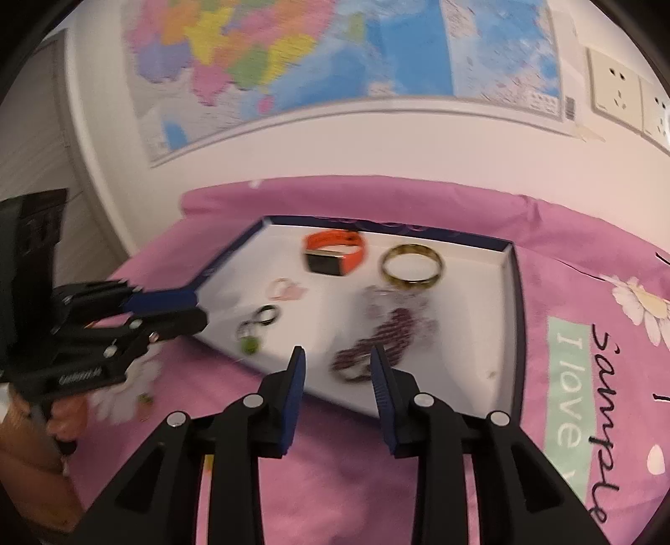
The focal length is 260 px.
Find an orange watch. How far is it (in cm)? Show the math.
Position in the image: (324, 262)
Opposite edges: (304, 252), (365, 252)
Span in the image = 365 − 304 = 61 px
True span ≈ 6.0 cm
Distance = focal length × true span ÷ span in the image = 260 × 6.0 ÷ 61 = 25.6 cm
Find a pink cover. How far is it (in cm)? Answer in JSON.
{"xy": [338, 489], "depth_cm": 11.6}
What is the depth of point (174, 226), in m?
0.483
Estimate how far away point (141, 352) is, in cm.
10.9
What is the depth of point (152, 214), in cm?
74.4
